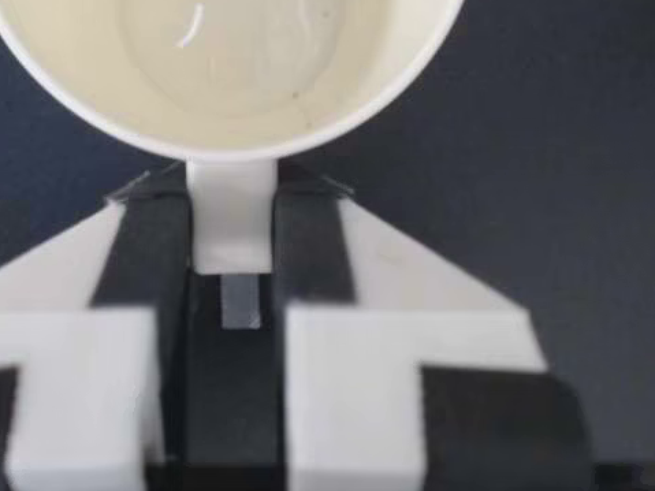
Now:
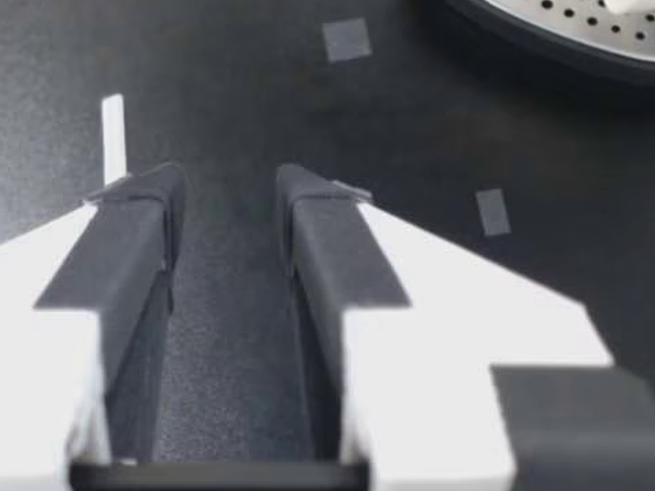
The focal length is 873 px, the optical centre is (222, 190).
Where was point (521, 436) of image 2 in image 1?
on the gripper
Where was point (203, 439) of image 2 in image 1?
out of view
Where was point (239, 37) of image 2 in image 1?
out of view
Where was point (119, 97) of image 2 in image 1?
out of view
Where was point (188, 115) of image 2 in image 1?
out of view
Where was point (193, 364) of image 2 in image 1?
out of view
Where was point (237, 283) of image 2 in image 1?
out of view
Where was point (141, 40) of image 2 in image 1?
out of view
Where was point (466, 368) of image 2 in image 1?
on the gripper
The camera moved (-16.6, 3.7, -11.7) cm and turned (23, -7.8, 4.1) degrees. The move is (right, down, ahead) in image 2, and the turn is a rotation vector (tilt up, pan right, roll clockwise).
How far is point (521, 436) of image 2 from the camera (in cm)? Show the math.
Match in image 1: it moves with the camera, so can't triangulate
Estimated depth ≈ 5.3 cm
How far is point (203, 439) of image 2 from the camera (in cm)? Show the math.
Match in image 1: out of view, so can't triangulate
Estimated depth ≈ 32.7 cm
